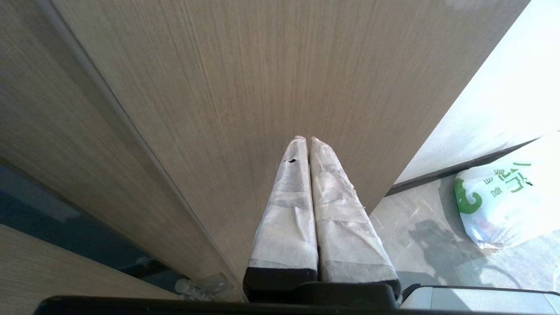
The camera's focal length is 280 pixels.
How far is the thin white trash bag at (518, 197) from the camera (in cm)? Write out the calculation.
Physical span ≈ 21.2 cm
Opposite edges: (503, 156), (533, 237)
Span in the image = √((533 - 503)² + (237 - 156)²) = 86 px
Distance = focal length · physical span / span in the image = 280 · 21.2 / 86 = 69.0 cm
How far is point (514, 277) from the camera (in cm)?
73.6
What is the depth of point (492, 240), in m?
0.735
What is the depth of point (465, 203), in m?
0.779
